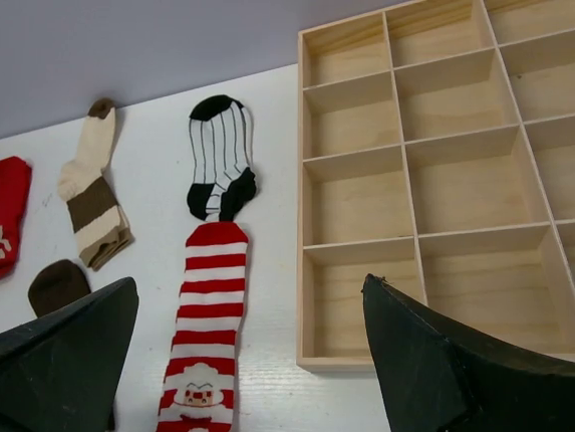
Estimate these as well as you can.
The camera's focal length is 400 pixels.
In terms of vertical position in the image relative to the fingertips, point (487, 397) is further down.
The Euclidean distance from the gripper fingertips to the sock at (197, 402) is 0.30 m.
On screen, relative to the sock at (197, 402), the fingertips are higher.
